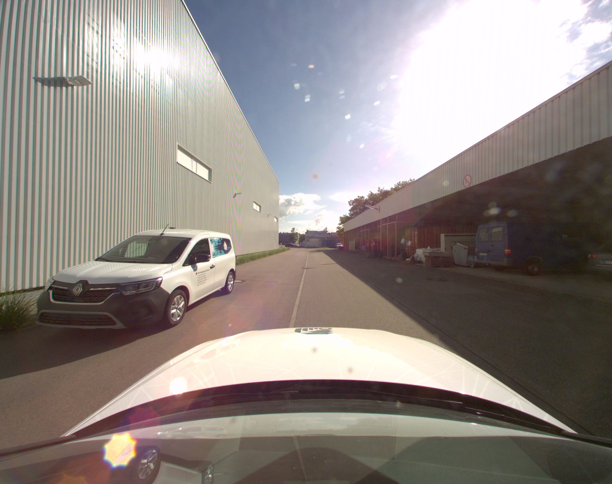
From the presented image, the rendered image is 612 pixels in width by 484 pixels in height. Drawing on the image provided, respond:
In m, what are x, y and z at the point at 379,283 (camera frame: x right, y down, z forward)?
(2.48, 1.53, 8.21)

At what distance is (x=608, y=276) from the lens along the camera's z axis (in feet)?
26.2

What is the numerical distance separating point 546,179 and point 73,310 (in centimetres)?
2022

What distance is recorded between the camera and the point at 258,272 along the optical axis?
11.9 metres

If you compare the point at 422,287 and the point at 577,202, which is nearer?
the point at 422,287

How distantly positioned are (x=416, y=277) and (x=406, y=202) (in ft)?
29.4

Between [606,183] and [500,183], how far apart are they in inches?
172

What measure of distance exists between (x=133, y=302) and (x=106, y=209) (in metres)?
6.81

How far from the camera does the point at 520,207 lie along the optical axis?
19.6 metres

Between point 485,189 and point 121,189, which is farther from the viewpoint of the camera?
point 485,189

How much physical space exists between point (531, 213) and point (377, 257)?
50.3 ft

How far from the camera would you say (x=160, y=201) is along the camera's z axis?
10929 mm

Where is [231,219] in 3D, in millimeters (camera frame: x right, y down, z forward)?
(-7068, -1884, 20632)

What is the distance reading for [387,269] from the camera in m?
12.5

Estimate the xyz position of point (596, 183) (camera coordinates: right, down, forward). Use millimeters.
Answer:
(16426, -3220, 13126)

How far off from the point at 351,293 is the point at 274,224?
38.6m

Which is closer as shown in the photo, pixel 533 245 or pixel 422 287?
pixel 422 287

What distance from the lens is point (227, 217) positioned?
1969 cm

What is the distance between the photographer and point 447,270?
454 inches

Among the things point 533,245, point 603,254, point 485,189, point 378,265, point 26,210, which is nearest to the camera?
point 26,210

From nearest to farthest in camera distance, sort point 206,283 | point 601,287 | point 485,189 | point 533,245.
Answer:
point 206,283
point 601,287
point 533,245
point 485,189

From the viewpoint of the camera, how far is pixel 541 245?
9.52 meters

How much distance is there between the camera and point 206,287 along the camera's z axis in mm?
5182
